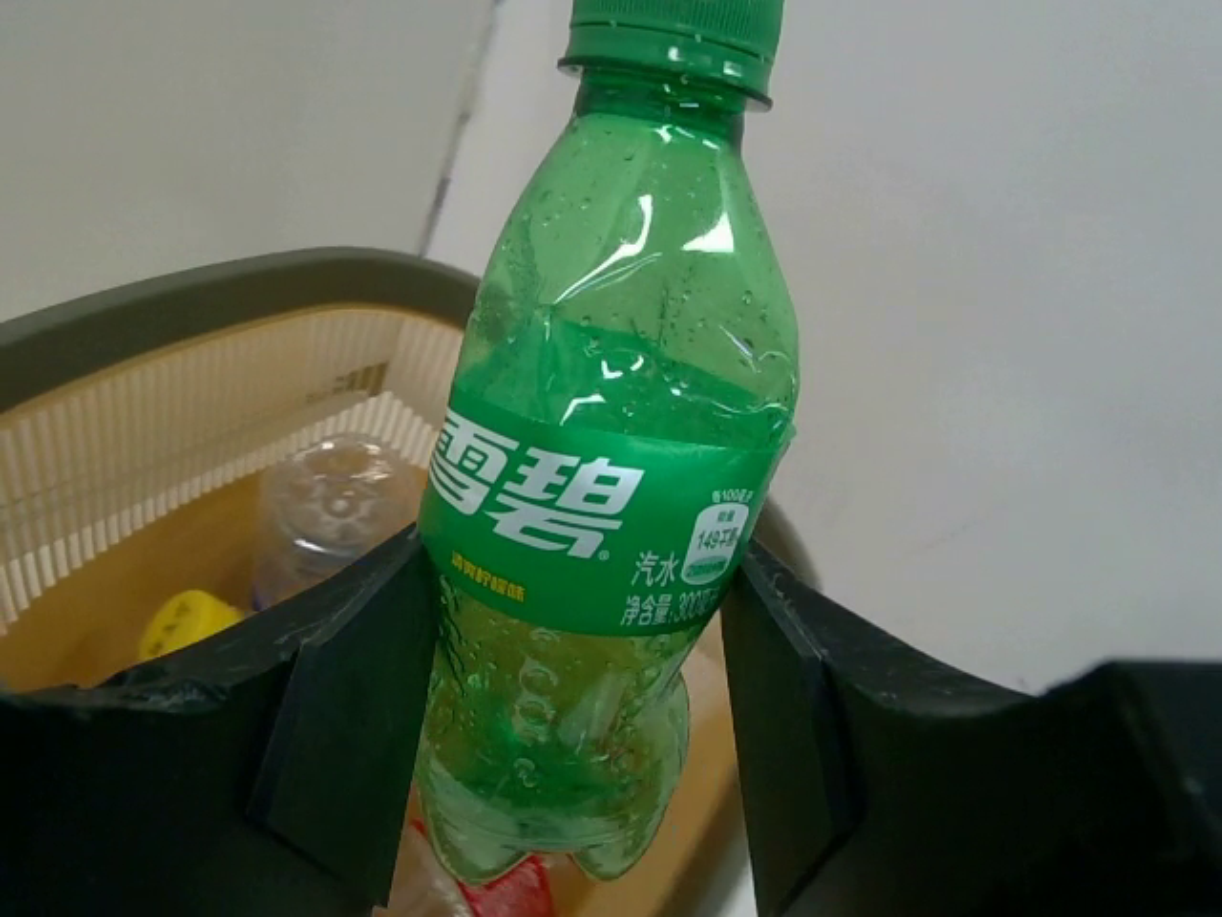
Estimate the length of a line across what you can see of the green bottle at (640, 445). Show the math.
Real size ≈ 5.0 cm
Opposite edges: (452, 394), (769, 480)
Apparent size = √((769 - 452)² + (480 - 394)²) = 328 px
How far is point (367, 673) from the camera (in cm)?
10.4
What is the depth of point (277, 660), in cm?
8.1
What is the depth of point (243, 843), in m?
0.07
